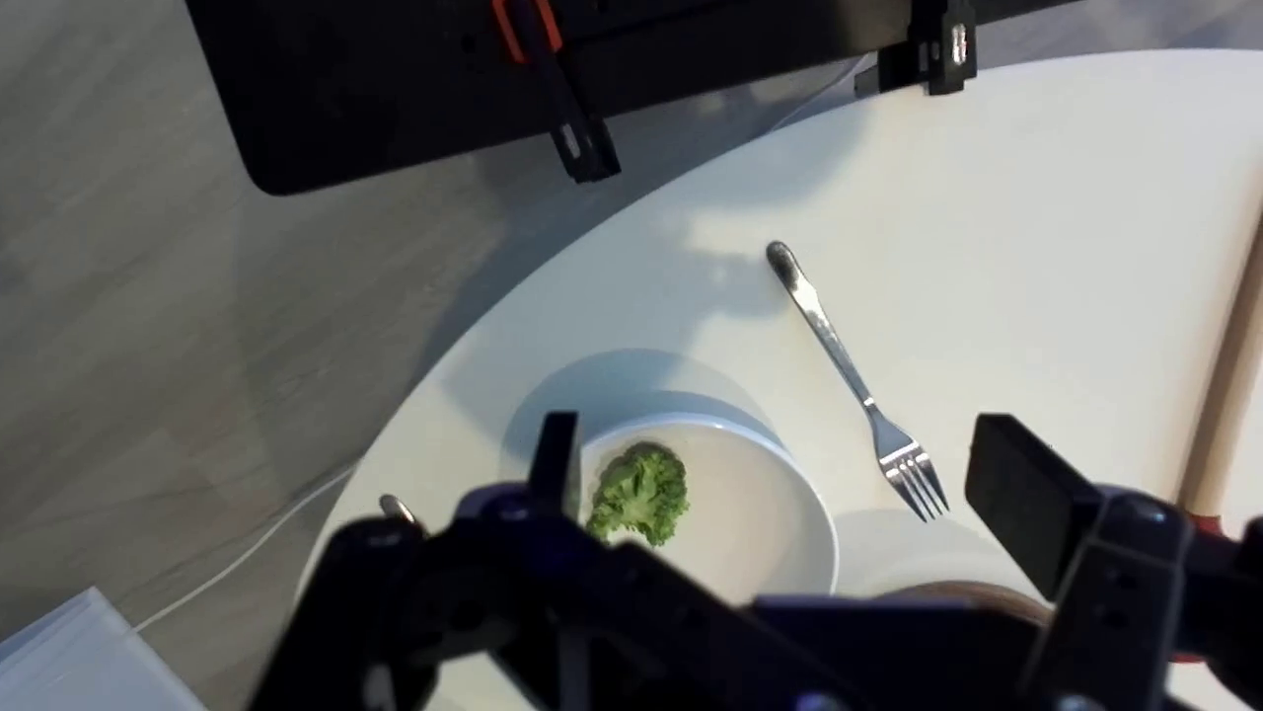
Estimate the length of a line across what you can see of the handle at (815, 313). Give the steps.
Real size ≈ 12.2 cm
Opposite edges: (771, 243), (876, 411)
Size in the image = √((876 - 771)² + (411 - 243)²) = 198 px
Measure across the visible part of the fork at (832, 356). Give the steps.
Real size ≈ 19.7 cm
Opposite edges: (767, 259), (939, 515)
Size in the image = √((939 - 767)² + (515 - 259)²) = 308 px
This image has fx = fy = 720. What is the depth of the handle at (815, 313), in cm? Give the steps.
Depth = focal length · real size / size in the image = 720 · 12.2 / 198 = 44.4 cm
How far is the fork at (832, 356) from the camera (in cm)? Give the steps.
Depth = focal length · real size / size in the image = 720 · 19.7 / 308 = 46.1 cm
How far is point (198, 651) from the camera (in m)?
1.431
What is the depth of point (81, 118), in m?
1.175
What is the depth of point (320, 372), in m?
1.257
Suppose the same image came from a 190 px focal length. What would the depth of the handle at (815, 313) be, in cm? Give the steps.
Depth = focal length · real size / size in the image = 190 · 12.2 / 198 = 11.7 cm
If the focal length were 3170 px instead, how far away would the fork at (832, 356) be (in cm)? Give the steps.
Depth = focal length · real size / size in the image = 3170 · 19.7 / 308 = 202.8 cm
